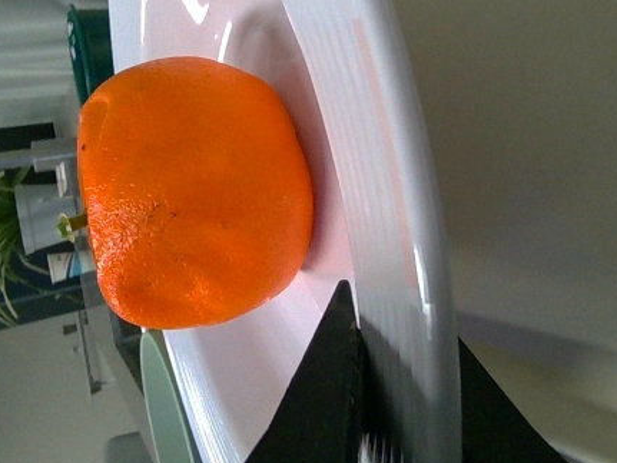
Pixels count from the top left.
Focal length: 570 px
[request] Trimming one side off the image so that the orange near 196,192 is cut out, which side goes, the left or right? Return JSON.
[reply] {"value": "left"}
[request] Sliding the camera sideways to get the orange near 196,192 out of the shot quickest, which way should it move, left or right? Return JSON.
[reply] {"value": "right"}
